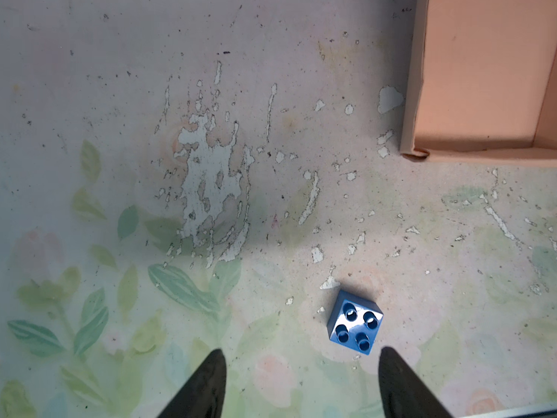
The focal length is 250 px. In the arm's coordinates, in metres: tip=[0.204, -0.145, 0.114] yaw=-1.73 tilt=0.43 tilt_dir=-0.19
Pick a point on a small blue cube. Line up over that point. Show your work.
Small blue cube: at (356, 317)
Going straight down, the gripper lands at: (295, 274)
Gap right in the image ≈ 0.043 m
Gap up in the image ≈ -0.022 m
Image right, in the arm's axes = (cos(yaw), sin(yaw)) = (cos(-1.73), sin(-1.73)) = (-0.159, -0.987)
Image up, in the arm's axes = (-sin(yaw), cos(yaw)) = (0.987, -0.159)
Move = gap right * image right + gap up * image up = 0.043 * (-0.159, -0.987) + (-0.022) * (0.987, -0.159) = (-0.029, -0.039) m
Goal = tip + move = (0.204, -0.145) + (-0.029, -0.039) = (0.175, -0.184) m
Distance to move = sqrt((-0.029)^2 + (-0.039)^2) = 0.049 m
Lined up before moving (within 0.02 m)? 0.049 >= 0.02, so no
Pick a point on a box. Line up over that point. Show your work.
Box: at (539, 78)
Going straight down, the gripper lands at: (295, 274)
Gap right in the image ≈ 0.189 m
Gap up in the image ≈ 0.143 m
Image right, in the arm's axes = (cos(yaw), sin(yaw)) = (cos(-1.73), sin(-1.73)) = (-0.159, -0.987)
Image up, in the arm's axes = (-sin(yaw), cos(yaw)) = (0.987, -0.159)
Move = gap right * image right + gap up * image up = 0.189 * (-0.159, -0.987) + 0.143 * (0.987, -0.159) = (0.111, -0.209) m
Goal = tip + move = (0.204, -0.145) + (0.111, -0.209) = (0.315, -0.354) m
Distance to move = sqrt(0.111^2 + (-0.209)^2) = 0.237 m
Lined up before moving (within 0.02 m)? 0.237 >= 0.02, so no
